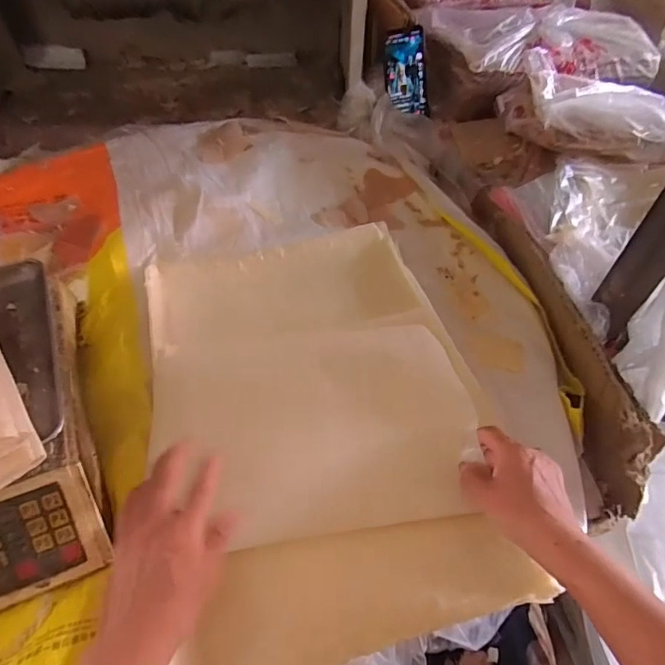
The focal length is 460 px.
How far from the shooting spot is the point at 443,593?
384mm

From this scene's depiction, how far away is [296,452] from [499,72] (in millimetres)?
726

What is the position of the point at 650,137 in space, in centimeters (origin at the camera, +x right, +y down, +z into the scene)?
(45.6, -27.9, 66.0)

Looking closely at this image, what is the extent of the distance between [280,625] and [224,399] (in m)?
0.213

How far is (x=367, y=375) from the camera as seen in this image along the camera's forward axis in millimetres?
490

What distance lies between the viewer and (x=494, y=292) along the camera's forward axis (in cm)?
63.0

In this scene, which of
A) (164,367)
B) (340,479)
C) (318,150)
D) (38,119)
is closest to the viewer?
(340,479)

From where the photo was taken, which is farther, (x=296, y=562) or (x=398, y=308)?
(x=398, y=308)

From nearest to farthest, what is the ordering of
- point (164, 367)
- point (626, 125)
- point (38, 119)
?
point (164, 367), point (626, 125), point (38, 119)

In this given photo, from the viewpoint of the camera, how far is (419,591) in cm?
38.5

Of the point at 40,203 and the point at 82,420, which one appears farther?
the point at 40,203

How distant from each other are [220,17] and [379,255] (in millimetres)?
976

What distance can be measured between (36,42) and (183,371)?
1043mm

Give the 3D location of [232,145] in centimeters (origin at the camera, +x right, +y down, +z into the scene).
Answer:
(-17.3, -32.5, 80.0)

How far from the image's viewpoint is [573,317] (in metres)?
0.516

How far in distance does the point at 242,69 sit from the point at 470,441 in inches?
40.76

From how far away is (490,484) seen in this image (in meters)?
0.387

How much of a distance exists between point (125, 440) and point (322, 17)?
1.086 meters

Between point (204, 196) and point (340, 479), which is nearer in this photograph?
point (340, 479)

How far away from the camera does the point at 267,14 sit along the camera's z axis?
1.146 meters

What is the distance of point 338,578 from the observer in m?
0.382

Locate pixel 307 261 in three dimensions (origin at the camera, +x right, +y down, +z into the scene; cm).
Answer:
(-3.4, -9.8, 64.1)

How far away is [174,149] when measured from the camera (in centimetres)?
79.1
